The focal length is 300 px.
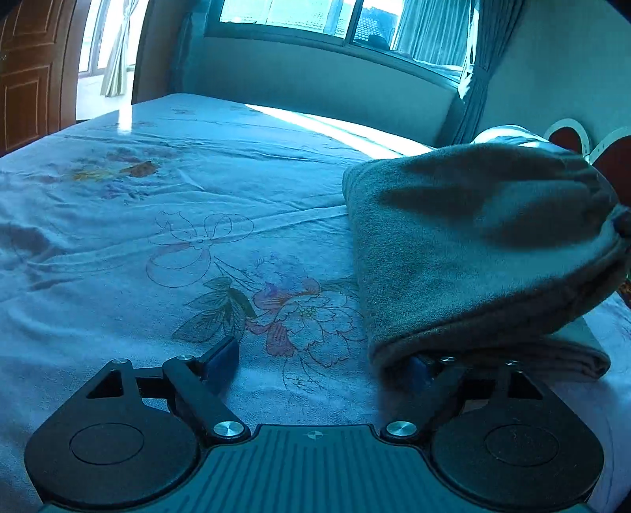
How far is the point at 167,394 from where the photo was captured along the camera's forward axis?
0.088m

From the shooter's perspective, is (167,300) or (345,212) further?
(345,212)

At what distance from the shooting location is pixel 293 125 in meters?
0.756

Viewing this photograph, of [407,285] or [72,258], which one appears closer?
[407,285]

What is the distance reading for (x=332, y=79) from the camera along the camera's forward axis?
1378 mm

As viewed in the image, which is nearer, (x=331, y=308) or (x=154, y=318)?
(x=154, y=318)

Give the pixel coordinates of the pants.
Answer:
(473, 244)

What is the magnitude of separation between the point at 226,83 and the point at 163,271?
1.599m

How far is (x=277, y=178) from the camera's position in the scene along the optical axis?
1.216ft

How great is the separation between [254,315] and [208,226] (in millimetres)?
115

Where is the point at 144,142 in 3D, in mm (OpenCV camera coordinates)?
(-304, -235, 426)

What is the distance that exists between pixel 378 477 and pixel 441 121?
195.5cm

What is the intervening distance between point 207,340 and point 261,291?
53 millimetres

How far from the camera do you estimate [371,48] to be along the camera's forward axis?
1353 millimetres

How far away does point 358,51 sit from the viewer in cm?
131.4

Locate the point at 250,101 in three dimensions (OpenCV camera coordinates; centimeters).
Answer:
(-35.2, -94.4, 139.5)

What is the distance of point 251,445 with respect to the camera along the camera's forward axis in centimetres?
5.7

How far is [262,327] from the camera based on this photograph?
0.540 ft
